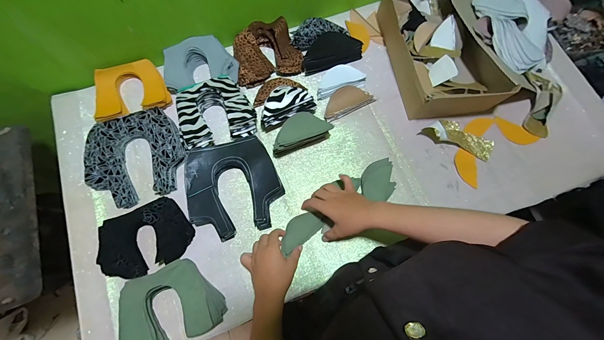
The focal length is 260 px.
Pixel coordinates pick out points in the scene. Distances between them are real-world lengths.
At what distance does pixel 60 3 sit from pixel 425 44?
0.72m

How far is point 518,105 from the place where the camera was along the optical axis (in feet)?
1.98

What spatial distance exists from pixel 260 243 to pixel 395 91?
46.5 cm

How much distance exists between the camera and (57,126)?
0.56m

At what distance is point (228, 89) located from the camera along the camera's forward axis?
55.6 cm

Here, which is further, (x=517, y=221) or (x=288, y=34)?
(x=288, y=34)

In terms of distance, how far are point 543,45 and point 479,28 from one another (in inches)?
6.02

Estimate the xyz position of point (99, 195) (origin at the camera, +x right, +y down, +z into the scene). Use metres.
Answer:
(-0.411, 0.051, 0.526)

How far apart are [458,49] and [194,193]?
2.197 feet

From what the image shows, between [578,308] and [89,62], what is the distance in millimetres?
815

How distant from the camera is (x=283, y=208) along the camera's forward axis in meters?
0.54

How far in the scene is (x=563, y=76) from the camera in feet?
1.99

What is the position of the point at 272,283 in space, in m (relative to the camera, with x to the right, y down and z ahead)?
(-0.048, 0.186, 0.425)

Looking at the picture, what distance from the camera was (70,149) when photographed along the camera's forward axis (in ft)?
1.82

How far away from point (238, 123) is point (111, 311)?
1.384 ft

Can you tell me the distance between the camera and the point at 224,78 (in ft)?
1.85

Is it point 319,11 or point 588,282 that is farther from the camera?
point 319,11

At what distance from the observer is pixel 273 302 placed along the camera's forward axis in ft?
1.33

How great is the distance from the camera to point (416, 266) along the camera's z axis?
26.3 cm

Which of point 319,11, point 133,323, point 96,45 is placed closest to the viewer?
point 133,323

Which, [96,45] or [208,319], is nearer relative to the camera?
[208,319]

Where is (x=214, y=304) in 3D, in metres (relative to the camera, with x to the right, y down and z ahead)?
(-0.153, 0.235, 0.454)

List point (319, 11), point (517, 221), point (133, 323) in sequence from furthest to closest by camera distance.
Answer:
point (319, 11)
point (133, 323)
point (517, 221)
